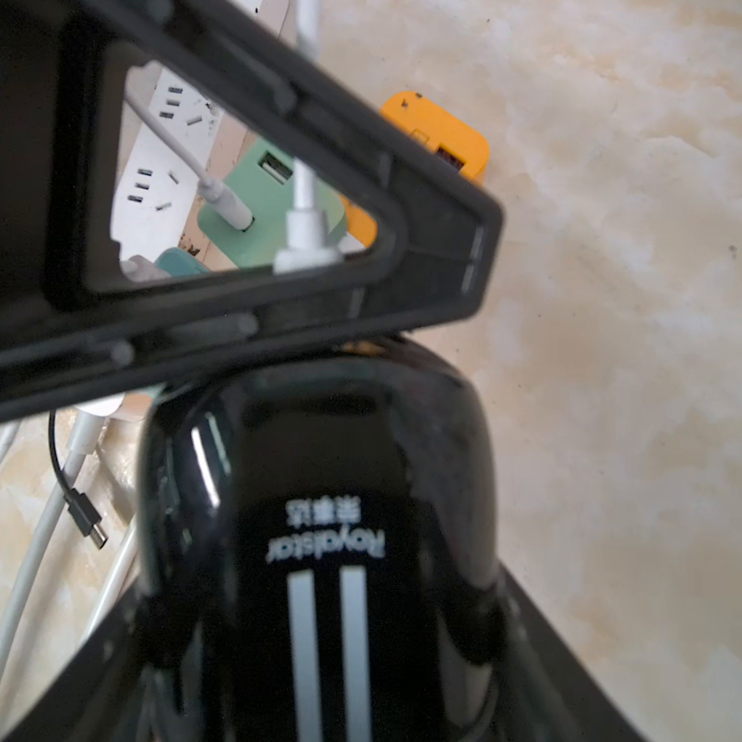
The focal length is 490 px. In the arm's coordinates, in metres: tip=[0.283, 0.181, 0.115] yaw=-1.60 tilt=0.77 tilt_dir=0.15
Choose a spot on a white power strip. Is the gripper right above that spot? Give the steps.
White power strip: pixel (157, 186)
Going straight down, the gripper lands at: (367, 533)
Offset right in the image ≈ -0.090 m
Offset up in the image ≈ 0.138 m
Image right, in the arm's axes = (cos(yaw), sin(yaw)) = (cos(-1.60), sin(-1.60)) = (-0.029, -1.000)
Image up, in the arm's axes = (-sin(yaw), cos(yaw)) = (1.000, -0.029)
Move = offset right × image right + offset up × image up = -0.090 × (-0.029, -1.000) + 0.138 × (1.000, -0.029) = (0.141, 0.086) m
New position = tip + move = (0.283, 0.181) + (0.141, 0.086) = (0.424, 0.267) m
Distance to move = √(0.141² + 0.086²) = 0.165 m
Lined up (within 0.02 m)? 0.165 ≥ 0.02, so no
